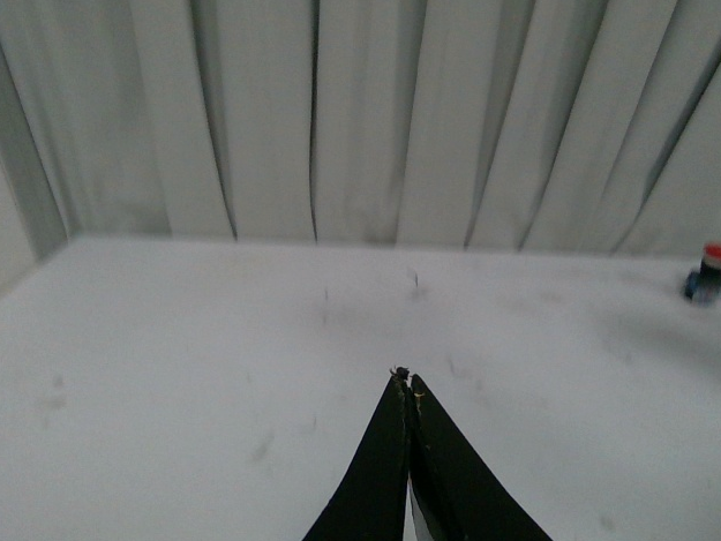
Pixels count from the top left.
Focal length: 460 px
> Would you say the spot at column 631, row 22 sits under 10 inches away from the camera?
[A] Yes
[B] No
B
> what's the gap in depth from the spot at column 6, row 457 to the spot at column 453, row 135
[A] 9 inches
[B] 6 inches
A
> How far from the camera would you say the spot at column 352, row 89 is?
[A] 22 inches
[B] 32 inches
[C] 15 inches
A
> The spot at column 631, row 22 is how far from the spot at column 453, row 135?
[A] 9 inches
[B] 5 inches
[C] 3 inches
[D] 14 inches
A
